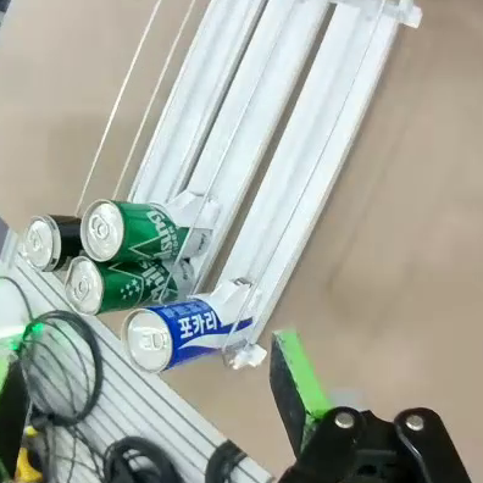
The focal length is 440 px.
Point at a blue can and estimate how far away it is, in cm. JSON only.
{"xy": [164, 336], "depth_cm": 32.8}
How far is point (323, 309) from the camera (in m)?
0.393
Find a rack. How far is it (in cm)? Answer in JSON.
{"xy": [261, 27], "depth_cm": 42.5}
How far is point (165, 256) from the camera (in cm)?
41.3
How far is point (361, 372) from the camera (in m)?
0.367
